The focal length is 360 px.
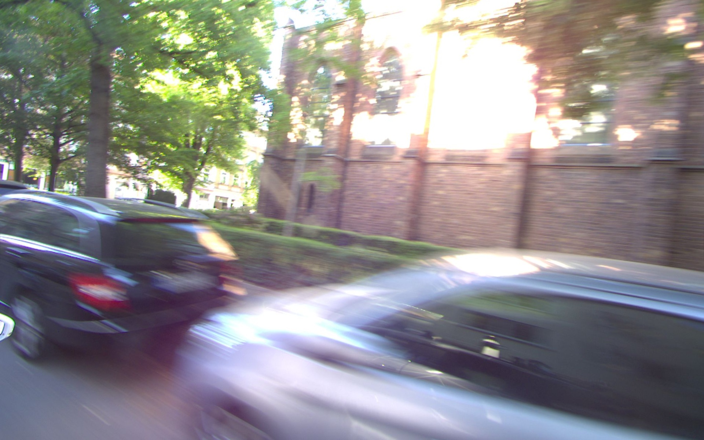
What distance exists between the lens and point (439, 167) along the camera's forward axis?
717 inches

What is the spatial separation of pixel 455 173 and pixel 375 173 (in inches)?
178

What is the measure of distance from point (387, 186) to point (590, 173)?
9.24m

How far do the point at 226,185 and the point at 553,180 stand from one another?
159 feet

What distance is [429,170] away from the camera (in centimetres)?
1846

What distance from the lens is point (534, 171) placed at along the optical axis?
52.4 ft

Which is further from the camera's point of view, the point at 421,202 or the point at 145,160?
the point at 145,160

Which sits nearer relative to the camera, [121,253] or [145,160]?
[121,253]

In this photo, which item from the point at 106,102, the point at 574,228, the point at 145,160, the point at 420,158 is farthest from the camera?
the point at 145,160

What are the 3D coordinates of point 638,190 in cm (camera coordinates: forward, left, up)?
(1402, -1104, 145)

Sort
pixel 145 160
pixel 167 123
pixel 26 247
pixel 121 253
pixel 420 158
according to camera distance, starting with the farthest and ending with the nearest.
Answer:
pixel 167 123 → pixel 145 160 → pixel 420 158 → pixel 26 247 → pixel 121 253

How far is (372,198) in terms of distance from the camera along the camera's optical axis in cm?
2010

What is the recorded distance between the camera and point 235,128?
14.8 meters

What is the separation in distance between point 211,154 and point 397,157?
973 inches

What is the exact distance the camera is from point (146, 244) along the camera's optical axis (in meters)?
3.32

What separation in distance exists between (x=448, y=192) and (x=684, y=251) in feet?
29.9

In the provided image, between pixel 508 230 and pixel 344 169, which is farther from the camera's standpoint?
pixel 344 169

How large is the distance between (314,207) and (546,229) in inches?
497

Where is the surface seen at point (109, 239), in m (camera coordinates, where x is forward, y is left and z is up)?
(3.13, 2.11, -0.08)

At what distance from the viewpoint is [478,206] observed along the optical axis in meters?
17.2

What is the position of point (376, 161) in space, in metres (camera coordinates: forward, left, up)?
(20.00, -1.29, 3.66)

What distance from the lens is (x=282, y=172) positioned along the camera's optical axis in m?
23.6

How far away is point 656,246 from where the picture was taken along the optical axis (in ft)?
41.7
